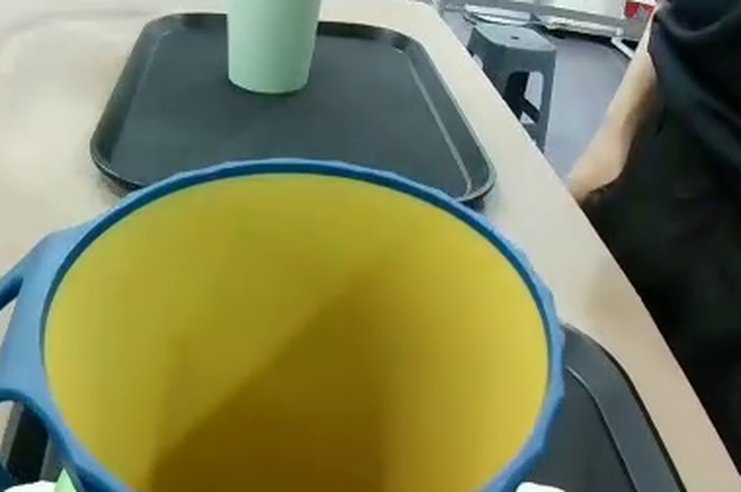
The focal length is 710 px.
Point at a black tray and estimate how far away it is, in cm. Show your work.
Position in the image: (376, 110)
Opposite edges: (110, 98), (461, 114)
Apparent size = sqrt((461 - 110)^2 + (114 - 98)^2) = 351 px
Actual size: about 27.0 cm
Depth = focal length * actual size / apparent size = 710 * 27.0 / 351 = 54.6 cm
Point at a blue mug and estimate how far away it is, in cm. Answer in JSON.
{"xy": [286, 366], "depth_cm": 14.4}
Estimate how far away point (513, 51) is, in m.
2.292
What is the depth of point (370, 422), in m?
0.144
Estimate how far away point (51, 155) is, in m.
0.456
